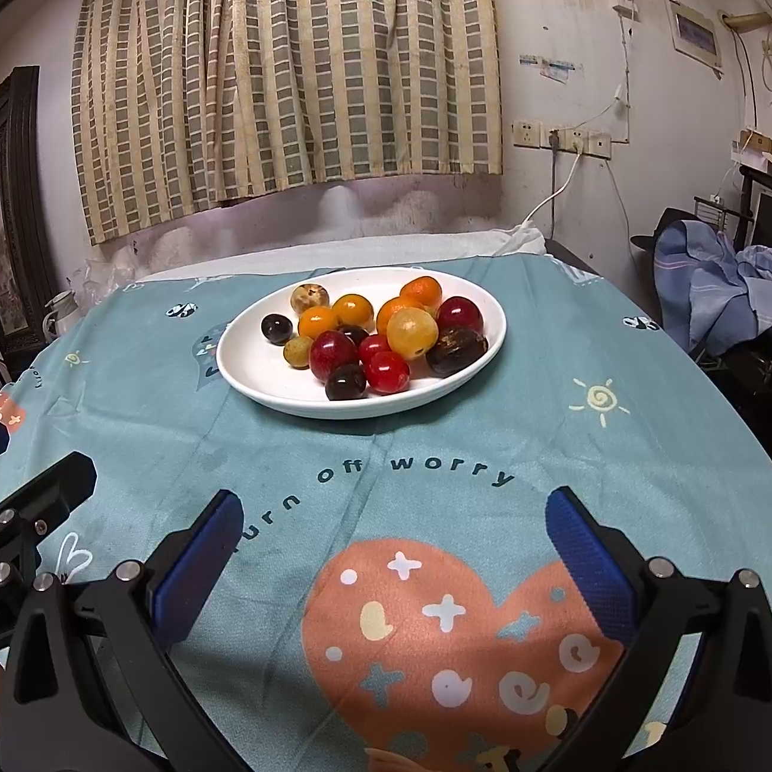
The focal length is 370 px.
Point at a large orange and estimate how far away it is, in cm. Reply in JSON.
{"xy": [379, 322], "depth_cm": 30.0}
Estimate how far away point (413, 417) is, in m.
0.250
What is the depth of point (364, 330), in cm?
30.6
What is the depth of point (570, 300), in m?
0.354
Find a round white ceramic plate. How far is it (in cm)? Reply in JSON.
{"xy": [254, 366], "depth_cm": 30.9}
